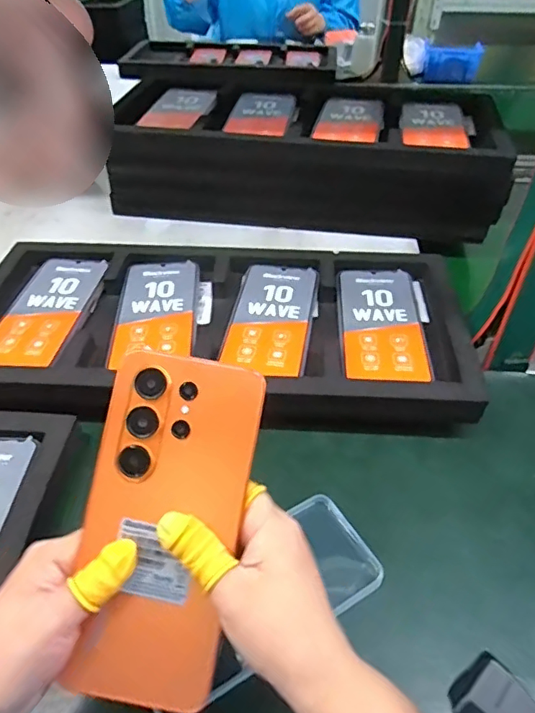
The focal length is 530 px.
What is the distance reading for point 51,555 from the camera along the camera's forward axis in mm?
266

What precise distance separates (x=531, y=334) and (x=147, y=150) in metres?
0.476

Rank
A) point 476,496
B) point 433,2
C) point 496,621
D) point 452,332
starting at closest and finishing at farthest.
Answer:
point 496,621 → point 476,496 → point 452,332 → point 433,2

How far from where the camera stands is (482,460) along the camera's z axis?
0.441 metres

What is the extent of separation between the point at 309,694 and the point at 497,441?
0.976 feet

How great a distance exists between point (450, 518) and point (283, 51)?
119.6 centimetres

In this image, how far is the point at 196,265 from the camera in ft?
1.928

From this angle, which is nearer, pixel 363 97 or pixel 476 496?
pixel 476 496

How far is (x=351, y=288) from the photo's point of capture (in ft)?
1.807

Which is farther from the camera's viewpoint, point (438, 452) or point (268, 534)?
point (438, 452)

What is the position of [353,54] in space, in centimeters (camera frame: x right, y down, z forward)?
(20.6, -72.2, 125.5)

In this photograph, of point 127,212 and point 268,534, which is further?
point 127,212

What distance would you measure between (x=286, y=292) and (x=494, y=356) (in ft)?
0.705

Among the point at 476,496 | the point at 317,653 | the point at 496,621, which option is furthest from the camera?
the point at 476,496

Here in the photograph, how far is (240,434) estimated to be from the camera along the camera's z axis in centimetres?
27.0

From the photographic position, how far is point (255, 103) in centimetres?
70.1

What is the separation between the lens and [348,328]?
20.10 inches

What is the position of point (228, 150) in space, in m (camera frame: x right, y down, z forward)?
(-0.046, -0.245, 0.624)

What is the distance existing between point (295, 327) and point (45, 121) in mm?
617

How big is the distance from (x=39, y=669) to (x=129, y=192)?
1.923 feet

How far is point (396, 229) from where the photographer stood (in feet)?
2.254

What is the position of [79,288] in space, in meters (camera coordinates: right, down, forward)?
(-0.201, -0.072, 0.562)

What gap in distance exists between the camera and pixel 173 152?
635 millimetres
